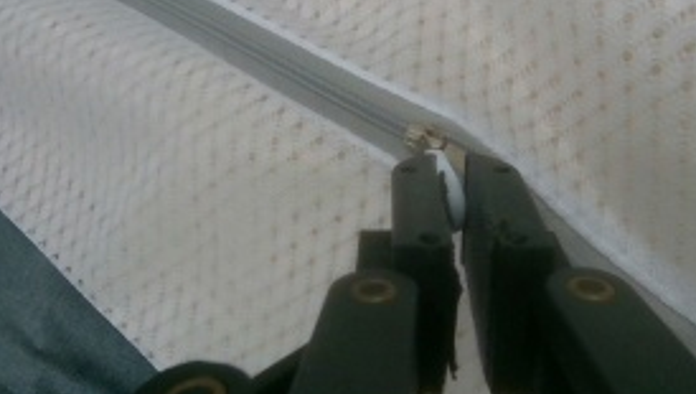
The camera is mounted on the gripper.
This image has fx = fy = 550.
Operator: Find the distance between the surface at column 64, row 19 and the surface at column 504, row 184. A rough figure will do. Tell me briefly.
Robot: Best guess: 188 mm.
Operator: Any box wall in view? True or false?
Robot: false
